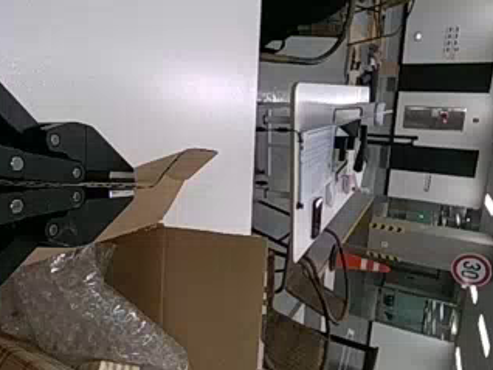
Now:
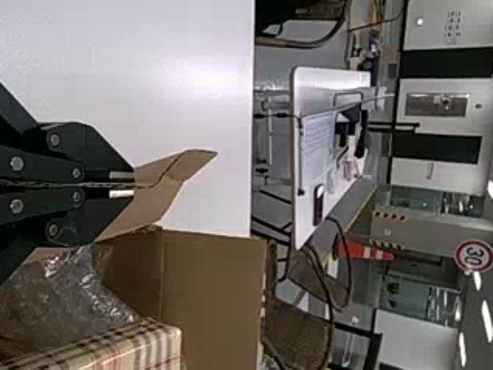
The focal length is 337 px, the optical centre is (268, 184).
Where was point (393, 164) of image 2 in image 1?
[390, 176]
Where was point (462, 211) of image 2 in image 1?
[459, 224]
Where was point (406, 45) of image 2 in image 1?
[405, 59]
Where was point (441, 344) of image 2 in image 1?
[436, 357]
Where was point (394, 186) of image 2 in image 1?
[391, 198]
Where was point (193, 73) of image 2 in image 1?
[199, 94]
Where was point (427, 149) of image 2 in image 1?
[424, 161]
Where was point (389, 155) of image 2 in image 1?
[387, 167]
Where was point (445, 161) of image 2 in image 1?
[442, 174]
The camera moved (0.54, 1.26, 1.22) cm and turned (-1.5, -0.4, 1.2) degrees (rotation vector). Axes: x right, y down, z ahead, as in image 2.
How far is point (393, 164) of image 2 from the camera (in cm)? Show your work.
Match in image 1: (390, 176)
Lens distortion: small
Corrected for the turn = (390, 176) rotated by (1.5, 0.4, -1.2) degrees = (393, 165)
Shift in y = 165 - 164 = 1 px, too small to triangulate
Estimated depth ≈ 946.7 cm
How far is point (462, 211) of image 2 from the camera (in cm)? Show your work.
Match in image 1: (459, 224)
Lens distortion: small
Corrected for the turn = (459, 224) rotated by (1.5, 0.4, -1.2) degrees = (462, 211)
Shift in x = 462 - 462 = 0 px, too small to triangulate
Estimated depth ≈ 897.3 cm
